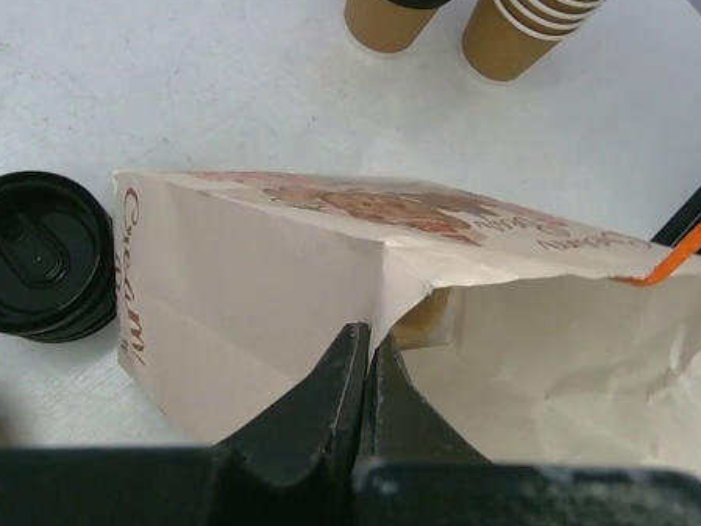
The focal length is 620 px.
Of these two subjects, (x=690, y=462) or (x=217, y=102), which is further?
(x=217, y=102)

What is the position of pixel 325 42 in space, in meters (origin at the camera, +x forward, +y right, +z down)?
(0.523, -0.021, -0.186)

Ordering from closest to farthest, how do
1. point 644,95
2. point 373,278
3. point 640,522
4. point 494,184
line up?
point 640,522 < point 373,278 < point 494,184 < point 644,95

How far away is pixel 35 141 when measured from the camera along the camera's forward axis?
440 mm

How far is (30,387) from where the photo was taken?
15.55 inches

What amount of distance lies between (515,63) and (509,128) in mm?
59

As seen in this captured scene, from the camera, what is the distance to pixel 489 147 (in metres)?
0.535

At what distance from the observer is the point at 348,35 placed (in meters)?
0.531

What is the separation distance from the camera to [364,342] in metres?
0.131

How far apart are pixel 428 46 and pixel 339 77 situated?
0.094 metres

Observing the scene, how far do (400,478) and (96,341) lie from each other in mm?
417

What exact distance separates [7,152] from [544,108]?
1.443 feet

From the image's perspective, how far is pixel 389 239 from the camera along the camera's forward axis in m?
0.140

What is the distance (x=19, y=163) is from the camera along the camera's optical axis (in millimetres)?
433

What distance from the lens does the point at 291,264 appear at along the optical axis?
176 millimetres

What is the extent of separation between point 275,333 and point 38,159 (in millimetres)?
326

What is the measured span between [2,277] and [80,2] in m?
0.244

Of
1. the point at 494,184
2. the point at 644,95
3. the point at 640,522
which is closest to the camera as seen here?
the point at 640,522

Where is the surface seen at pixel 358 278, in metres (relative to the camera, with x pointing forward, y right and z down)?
(0.150, 0.002, 0.004)

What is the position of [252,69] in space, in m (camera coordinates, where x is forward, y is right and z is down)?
(0.498, -0.078, -0.155)

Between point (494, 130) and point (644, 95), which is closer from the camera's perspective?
point (494, 130)

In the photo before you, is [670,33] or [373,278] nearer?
[373,278]

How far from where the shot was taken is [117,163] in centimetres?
45.0
